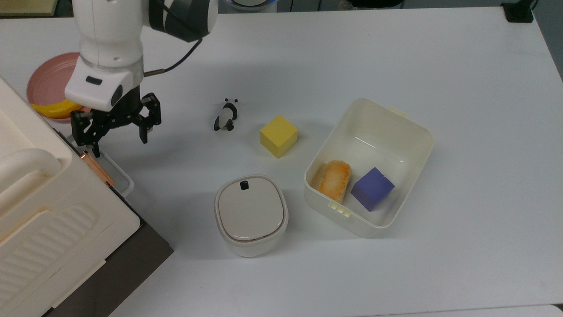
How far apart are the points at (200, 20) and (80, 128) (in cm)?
26.6
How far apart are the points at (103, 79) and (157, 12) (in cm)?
12.3
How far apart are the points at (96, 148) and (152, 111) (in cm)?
11.7
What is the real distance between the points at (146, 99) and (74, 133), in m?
0.129
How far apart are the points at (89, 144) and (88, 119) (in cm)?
6.0
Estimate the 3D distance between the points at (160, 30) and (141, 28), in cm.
6.0
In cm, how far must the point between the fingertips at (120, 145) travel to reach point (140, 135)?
4.2
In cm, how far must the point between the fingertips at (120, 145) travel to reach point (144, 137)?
4.6
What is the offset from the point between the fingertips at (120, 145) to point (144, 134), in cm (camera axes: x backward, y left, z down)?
0.1, -4.6, -2.2
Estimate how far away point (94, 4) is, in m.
0.478
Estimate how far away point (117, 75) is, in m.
0.558
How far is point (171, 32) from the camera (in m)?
0.596
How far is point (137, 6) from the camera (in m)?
0.513
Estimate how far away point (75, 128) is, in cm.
64.0
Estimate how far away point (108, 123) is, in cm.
65.4
